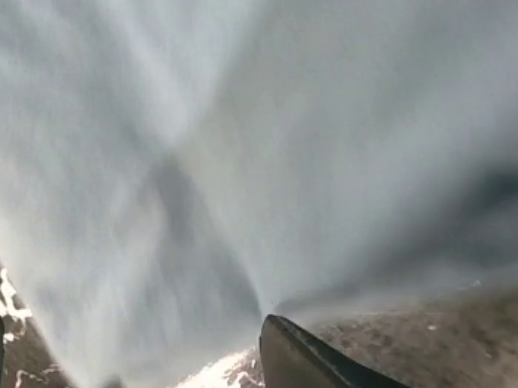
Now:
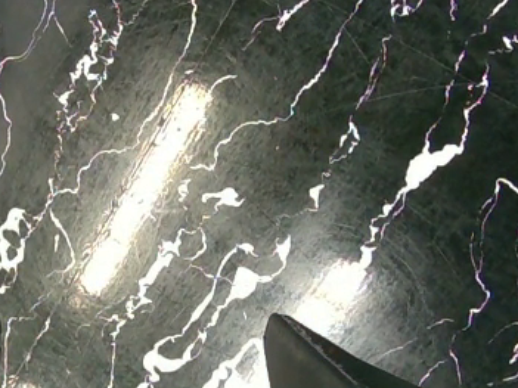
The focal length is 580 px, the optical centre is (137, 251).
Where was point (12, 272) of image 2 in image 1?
[20, 323]
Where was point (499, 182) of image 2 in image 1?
out of view
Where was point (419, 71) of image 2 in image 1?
out of view
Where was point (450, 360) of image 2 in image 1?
out of view
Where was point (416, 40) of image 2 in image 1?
out of view
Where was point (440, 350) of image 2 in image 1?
out of view
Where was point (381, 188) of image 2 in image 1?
out of view
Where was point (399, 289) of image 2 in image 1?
out of view
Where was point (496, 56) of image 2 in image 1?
out of view
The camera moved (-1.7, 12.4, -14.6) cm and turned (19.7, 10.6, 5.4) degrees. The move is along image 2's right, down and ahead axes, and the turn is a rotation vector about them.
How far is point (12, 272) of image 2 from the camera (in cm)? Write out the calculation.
In image 1: (20, 323)
Lens distortion: small
With the camera's turn undone = (20, 323) rotated by (-19.7, -10.6, -5.4) degrees = (-101, 575)
Disparity in y = 575 - 272 = 303 px
Pixels from centre = 575 - 251 = 324 px
Depth = (focal length × move down - pixels from centre × move ahead) / disparity = (580 × 12.4 - 324 × (-14.6)) / 303 = (7192 - (-4730.4)) / 303 = 11922.4 / 303 = 39.3 cm
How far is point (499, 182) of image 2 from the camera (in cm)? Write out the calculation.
In image 1: out of view, so can't triangulate
Depth ≈ 26.1 cm
